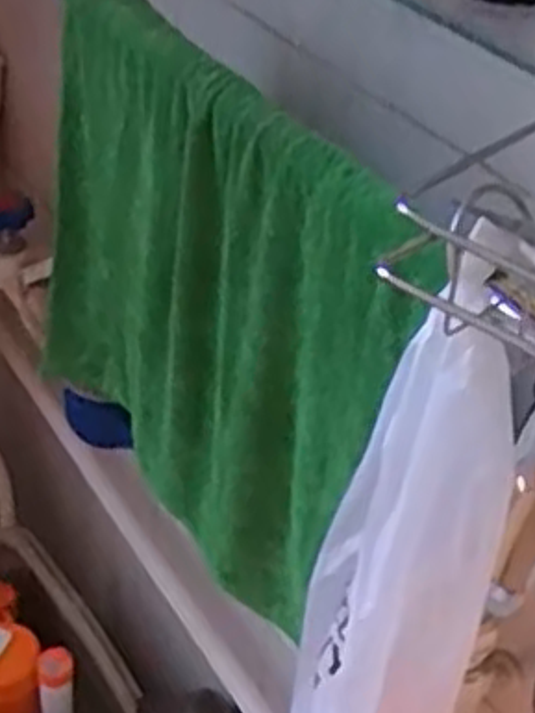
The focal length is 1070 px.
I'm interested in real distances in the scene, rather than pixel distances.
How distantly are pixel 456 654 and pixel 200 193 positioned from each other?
27.7 cm

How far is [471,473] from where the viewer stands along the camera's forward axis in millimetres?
348

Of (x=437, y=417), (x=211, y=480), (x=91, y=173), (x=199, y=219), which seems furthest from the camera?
(x=91, y=173)

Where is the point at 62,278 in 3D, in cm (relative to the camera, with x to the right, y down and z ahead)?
(-14.6, -5.5, 76.2)

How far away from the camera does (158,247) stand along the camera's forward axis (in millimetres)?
622

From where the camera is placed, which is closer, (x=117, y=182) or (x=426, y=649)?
(x=426, y=649)

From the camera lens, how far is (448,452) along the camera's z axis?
1.118ft

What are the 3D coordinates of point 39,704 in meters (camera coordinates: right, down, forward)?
(-0.205, 0.313, 0.940)

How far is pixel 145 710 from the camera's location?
912 mm

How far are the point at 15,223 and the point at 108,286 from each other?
0.356m

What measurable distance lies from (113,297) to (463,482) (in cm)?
41.2

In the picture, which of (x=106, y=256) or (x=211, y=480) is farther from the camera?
(x=106, y=256)

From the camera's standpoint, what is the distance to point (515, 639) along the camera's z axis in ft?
2.009

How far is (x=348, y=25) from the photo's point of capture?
0.558 metres

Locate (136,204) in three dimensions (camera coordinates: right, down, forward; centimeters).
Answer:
(-7.8, -8.9, 63.7)

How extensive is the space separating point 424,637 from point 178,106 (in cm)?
31.1

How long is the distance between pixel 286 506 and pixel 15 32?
64.8 cm

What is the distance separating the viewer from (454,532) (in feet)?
1.172

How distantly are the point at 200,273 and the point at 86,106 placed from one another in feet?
0.530

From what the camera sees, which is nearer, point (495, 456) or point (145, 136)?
point (495, 456)

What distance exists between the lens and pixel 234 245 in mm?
542

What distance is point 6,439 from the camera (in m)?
1.352

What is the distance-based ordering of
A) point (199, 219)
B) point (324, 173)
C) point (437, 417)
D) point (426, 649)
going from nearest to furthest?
point (437, 417), point (426, 649), point (324, 173), point (199, 219)
